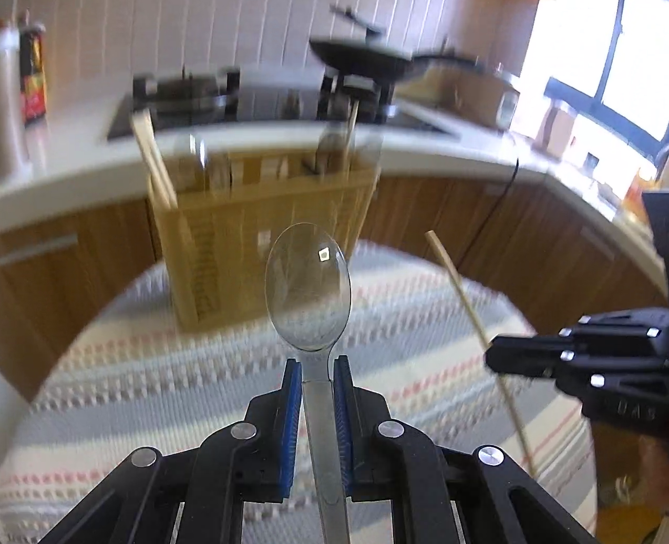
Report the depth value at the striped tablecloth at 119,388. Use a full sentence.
The distance from the camera to the striped tablecloth at 119,388 is 8.7 inches.
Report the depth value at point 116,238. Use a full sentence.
The distance from the camera to point 116,238 is 14.2 inches.
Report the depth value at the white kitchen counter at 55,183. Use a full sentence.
The distance from the camera to the white kitchen counter at 55,183 is 10.1 inches.
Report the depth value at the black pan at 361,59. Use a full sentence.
The distance from the camera to the black pan at 361,59 is 23.4 inches.
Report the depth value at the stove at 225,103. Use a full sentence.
The distance from the camera to the stove at 225,103 is 20.9 inches.
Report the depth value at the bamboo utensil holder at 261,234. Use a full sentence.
The distance from the camera to the bamboo utensil holder at 261,234 is 9.5 inches.
